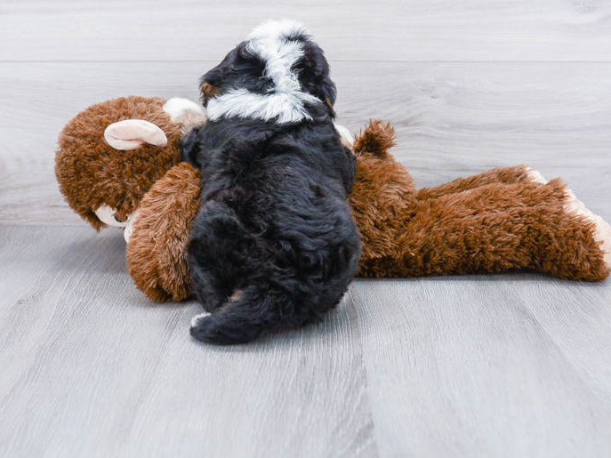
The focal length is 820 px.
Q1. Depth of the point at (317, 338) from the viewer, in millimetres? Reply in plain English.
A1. Looking through the camera, the point at (317, 338) is about 653 millimetres away.

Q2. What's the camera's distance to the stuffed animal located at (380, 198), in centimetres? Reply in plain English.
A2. The distance between the lens and the stuffed animal located at (380, 198) is 76.7 centimetres.

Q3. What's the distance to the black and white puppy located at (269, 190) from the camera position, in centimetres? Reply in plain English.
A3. Measured from the camera, the black and white puppy located at (269, 190) is 66.9 centimetres away.

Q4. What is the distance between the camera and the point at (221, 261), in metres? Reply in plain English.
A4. Measured from the camera, the point at (221, 261) is 0.649 metres away.

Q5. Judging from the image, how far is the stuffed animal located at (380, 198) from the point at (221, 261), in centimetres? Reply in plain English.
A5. The vector from the stuffed animal located at (380, 198) to the point at (221, 261) has a length of 18.9 centimetres.

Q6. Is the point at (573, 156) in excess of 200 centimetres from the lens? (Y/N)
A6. N

